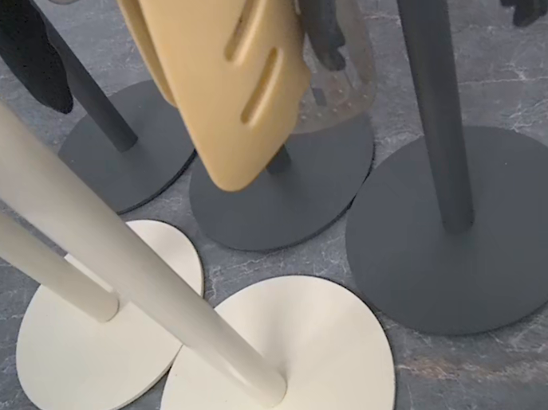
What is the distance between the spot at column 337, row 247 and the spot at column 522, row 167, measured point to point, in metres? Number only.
0.122
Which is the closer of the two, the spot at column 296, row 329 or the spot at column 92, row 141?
spot at column 296, row 329
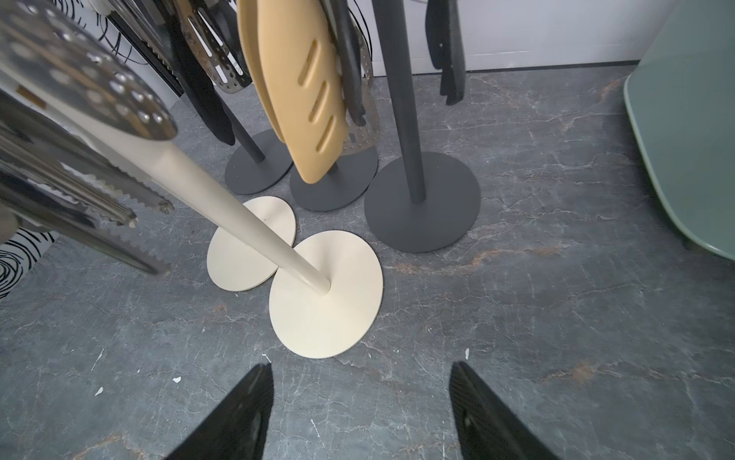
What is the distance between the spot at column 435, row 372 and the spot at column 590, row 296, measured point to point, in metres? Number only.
0.151
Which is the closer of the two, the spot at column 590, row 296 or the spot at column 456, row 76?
spot at column 456, row 76
